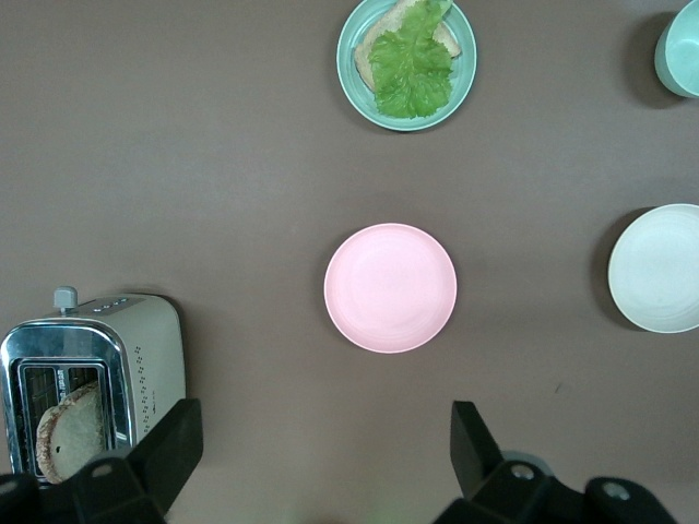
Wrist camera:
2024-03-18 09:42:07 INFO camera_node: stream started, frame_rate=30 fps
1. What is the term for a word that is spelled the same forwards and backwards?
A palindrome
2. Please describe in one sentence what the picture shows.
The picture shows a grey surface viewed from above, with a toaster holding a slice of bread, a pink plate, a white plate, part of a light turquoise cup, and a turquoise plate bearing bread and a lettuce leaf, while dark gripper parts are visible at the lower edge.
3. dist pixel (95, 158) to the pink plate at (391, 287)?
497 mm
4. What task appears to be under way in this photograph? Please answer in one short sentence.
A sandwich appears to be in preparation.
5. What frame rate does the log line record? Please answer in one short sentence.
The recorded frame rate is 30 fps.
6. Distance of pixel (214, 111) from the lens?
634 mm
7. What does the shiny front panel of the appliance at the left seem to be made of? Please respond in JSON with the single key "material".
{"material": "metal"}
